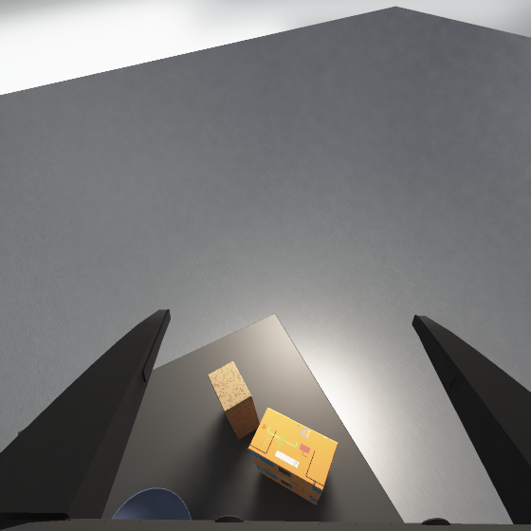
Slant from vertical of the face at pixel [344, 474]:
90 degrees
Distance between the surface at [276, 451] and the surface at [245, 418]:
11.0 centimeters
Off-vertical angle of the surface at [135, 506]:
44 degrees
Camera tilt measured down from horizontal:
49 degrees
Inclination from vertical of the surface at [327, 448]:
90 degrees
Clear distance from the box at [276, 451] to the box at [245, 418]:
2.9 centimeters
